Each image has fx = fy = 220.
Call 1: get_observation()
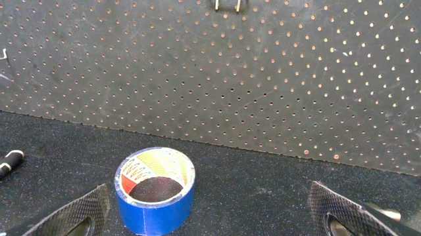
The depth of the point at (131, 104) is 0.364 m.
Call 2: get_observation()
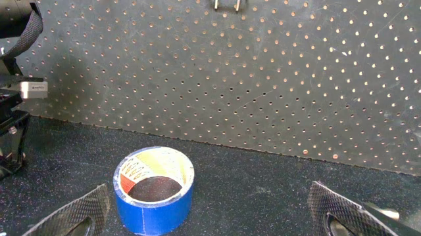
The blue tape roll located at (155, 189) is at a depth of 0.282 m.
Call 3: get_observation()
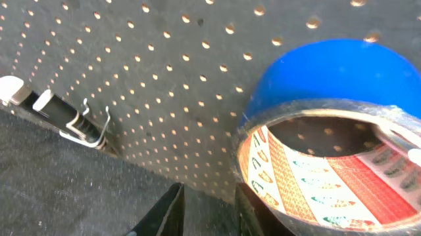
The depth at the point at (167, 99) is 0.183 m.
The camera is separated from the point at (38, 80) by 0.236 m.
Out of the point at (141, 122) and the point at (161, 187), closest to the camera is the point at (141, 122).
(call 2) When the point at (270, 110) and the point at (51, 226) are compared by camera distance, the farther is the point at (270, 110).
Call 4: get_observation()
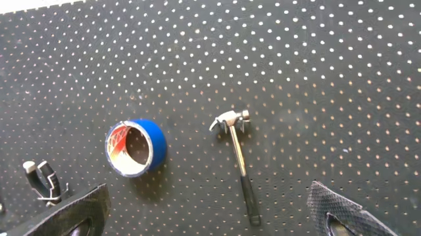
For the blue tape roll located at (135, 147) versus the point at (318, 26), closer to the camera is the point at (318, 26).
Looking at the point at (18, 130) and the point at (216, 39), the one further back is the point at (18, 130).
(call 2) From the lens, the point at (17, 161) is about 0.276 m away.
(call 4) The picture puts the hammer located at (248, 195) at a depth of 0.362 m.
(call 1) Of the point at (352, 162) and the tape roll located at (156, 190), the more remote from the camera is the point at (352, 162).
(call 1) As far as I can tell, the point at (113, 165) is 0.312 m from the camera.
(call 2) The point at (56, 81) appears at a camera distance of 0.360 m.
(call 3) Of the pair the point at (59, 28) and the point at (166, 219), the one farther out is the point at (59, 28).
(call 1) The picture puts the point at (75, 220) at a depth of 0.073 m.
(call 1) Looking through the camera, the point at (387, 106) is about 0.320 m away.
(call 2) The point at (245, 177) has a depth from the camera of 0.318 m.
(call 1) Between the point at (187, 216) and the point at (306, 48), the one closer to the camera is the point at (187, 216).
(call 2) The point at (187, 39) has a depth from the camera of 0.311 m.
